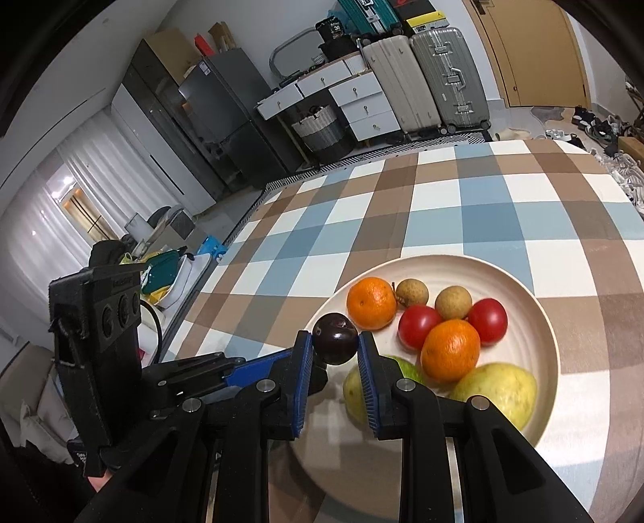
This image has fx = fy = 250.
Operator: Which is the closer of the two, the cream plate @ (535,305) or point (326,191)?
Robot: the cream plate @ (535,305)
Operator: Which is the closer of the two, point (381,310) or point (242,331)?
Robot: point (381,310)
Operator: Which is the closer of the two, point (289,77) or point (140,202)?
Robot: point (289,77)
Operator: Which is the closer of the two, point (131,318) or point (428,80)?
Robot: point (131,318)
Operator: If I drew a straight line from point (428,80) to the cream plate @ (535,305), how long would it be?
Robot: approximately 174.7 cm
